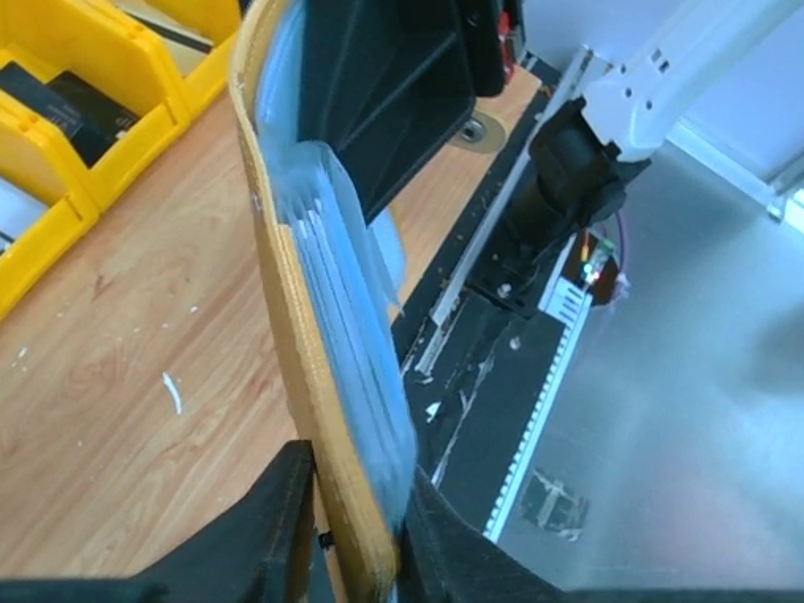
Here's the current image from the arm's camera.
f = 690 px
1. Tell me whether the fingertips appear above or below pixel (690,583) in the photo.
above
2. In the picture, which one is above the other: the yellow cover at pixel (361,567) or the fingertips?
the fingertips
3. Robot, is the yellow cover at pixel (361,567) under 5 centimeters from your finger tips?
yes
